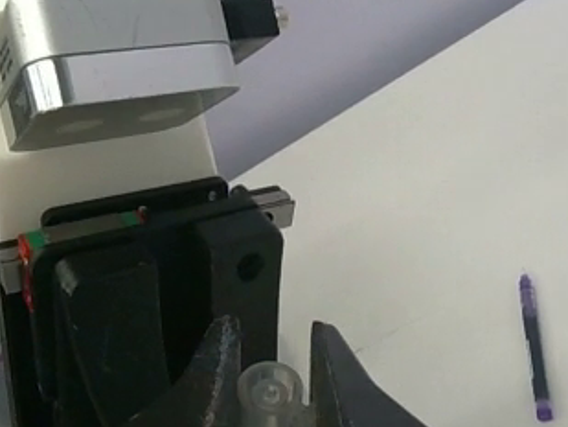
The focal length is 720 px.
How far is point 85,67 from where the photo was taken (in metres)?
0.129

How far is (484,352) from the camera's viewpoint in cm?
49.9

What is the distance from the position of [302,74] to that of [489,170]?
242 millimetres

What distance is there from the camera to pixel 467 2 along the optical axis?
2.564 ft

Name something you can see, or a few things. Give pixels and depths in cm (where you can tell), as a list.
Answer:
- thin purple pen (533, 346): 47.9 cm
- clear cap (269, 402)

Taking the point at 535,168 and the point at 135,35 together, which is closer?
the point at 135,35

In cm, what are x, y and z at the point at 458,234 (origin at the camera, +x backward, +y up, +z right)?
(-58.1, -1.7, 14.1)

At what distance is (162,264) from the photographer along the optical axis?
0.576 ft

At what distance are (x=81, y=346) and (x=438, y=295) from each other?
423 millimetres

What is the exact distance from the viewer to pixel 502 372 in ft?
1.581

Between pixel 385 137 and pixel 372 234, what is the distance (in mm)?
126

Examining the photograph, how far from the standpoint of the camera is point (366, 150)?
0.703 meters

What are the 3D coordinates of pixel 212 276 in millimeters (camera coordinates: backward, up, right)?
(-172, -15, -17)

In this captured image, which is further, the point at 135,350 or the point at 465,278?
the point at 465,278

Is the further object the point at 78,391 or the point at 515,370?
the point at 515,370

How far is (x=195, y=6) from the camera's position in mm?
141

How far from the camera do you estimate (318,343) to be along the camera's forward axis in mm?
130

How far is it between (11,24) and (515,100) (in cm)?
59.5
